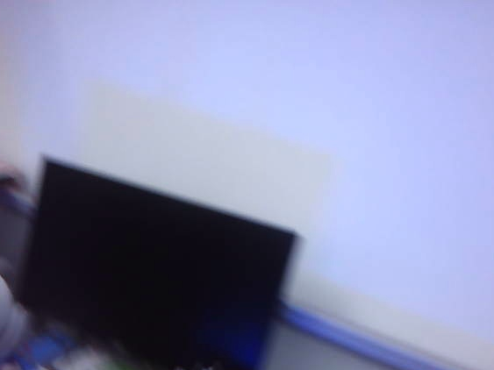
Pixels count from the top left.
the blue-topped partition at (x=388, y=352) to the monitor at (x=155, y=273) dist	41.7 centimeters
the monitor est. width	30.2 centimeters
